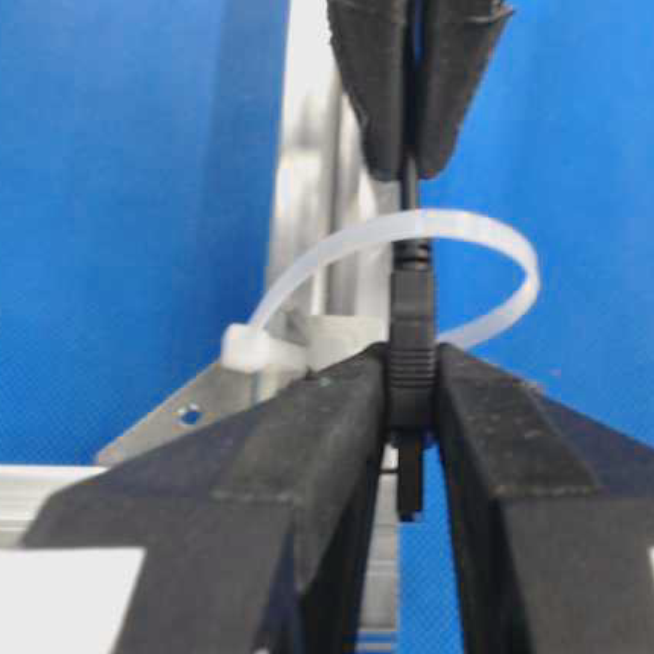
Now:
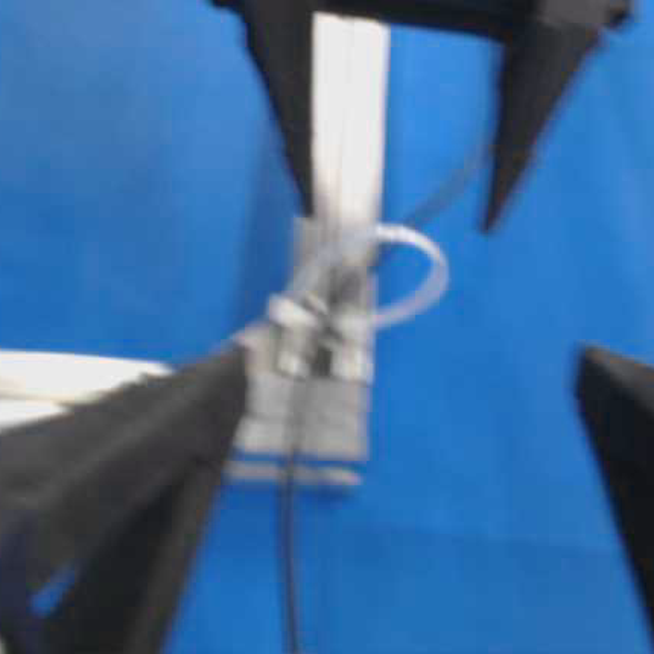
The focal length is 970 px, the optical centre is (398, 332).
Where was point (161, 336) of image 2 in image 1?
[65, 370]
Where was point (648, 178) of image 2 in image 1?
out of view
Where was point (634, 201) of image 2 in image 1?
out of view
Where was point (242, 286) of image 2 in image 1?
[199, 268]
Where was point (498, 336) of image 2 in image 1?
[631, 328]
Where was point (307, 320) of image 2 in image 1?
[291, 357]
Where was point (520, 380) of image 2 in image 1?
out of view
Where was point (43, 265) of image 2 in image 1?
out of view
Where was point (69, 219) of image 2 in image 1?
out of view
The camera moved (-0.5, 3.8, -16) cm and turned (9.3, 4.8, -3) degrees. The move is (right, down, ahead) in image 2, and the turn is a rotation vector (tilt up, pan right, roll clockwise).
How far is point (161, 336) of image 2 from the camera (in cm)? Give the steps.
Same point in image 1: (65, 370)
Lens distortion: small
Without the rotation = (65, 370) rotated by (-9.3, -4.8, 3) degrees = (-42, 513)
Parallax in x = -42 - 161 = -203 px
Pixels from centre = -42 - 398 = -440 px
Depth = (focal length × move right - pixels from centre × move ahead) / parallax = (970 × (-0.5) - (-440) × (-16)) / (-203) = (-485 - 7040) / (-203) = -7525 / (-203) = 37.1 cm
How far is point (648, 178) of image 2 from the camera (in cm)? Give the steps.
Same point in image 1: out of view, so can't triangulate
Depth ≈ 46.2 cm
